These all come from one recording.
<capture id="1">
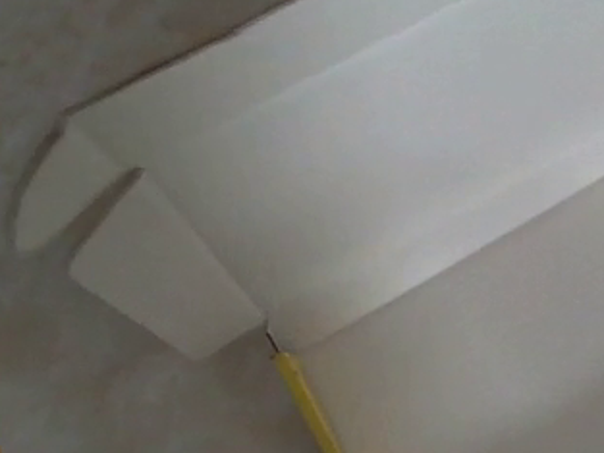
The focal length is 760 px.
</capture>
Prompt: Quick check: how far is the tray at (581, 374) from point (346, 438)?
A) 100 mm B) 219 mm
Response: A

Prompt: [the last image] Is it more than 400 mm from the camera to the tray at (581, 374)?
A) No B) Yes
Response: A

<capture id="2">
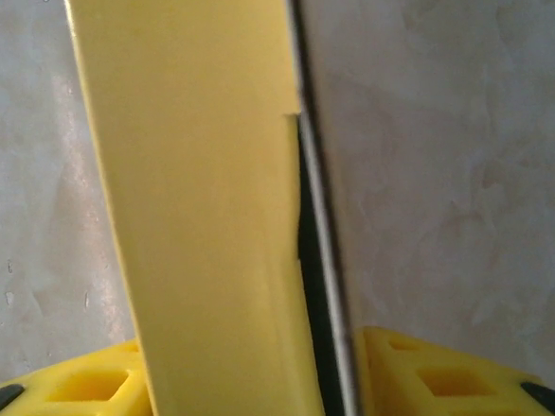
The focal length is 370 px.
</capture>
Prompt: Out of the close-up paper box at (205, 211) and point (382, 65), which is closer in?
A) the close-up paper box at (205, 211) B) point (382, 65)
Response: A

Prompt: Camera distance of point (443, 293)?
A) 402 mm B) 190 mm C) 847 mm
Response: B

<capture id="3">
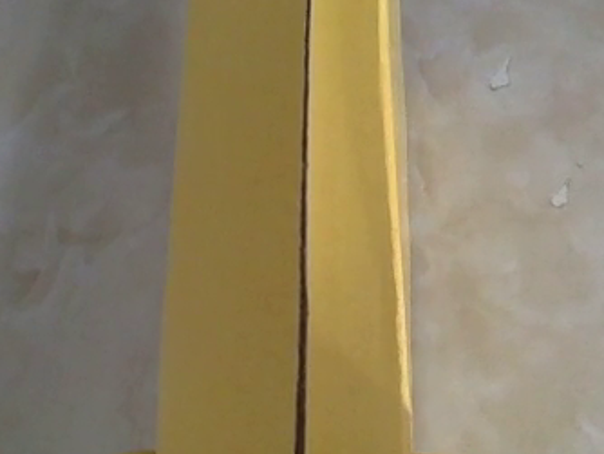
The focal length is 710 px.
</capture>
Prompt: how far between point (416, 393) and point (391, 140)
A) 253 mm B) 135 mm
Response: B

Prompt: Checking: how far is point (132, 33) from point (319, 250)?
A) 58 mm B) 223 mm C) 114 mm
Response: B

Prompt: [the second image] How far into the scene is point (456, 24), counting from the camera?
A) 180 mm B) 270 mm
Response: A

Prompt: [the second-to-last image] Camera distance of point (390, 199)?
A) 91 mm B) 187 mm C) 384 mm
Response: B

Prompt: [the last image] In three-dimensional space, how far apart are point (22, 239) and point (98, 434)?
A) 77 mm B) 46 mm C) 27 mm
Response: A

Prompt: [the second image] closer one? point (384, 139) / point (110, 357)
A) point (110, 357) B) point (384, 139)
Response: A

